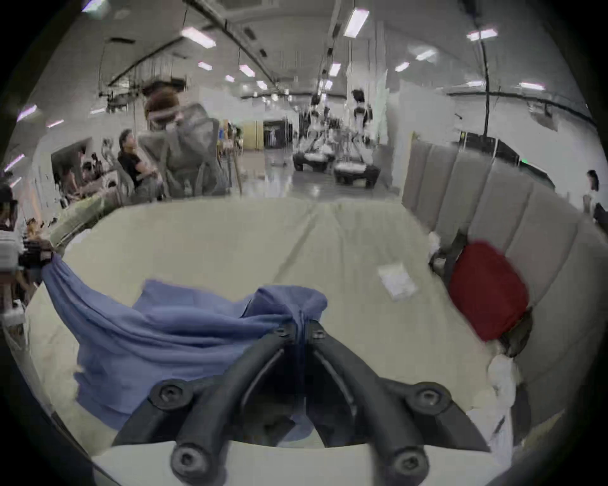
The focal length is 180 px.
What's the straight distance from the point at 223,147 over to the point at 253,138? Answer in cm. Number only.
595.4
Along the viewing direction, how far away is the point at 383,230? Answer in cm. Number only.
61.9
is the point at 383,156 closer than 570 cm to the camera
yes
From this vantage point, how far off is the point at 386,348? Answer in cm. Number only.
27.7
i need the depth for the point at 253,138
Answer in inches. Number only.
234.8
